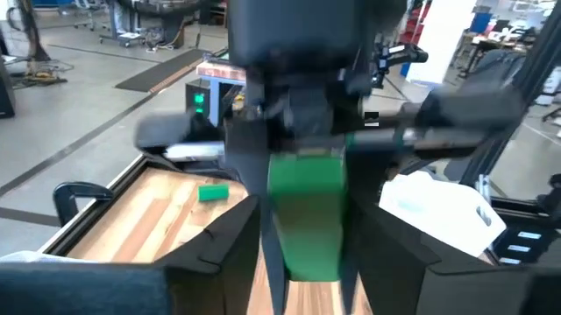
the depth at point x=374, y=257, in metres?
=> about 0.083 m
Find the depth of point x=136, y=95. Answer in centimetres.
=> about 334.9 cm
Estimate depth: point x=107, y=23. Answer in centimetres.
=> about 509.3 cm
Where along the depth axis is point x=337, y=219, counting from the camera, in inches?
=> about 4.1 in
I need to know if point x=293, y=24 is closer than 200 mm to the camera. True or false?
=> true
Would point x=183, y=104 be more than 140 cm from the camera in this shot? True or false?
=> true
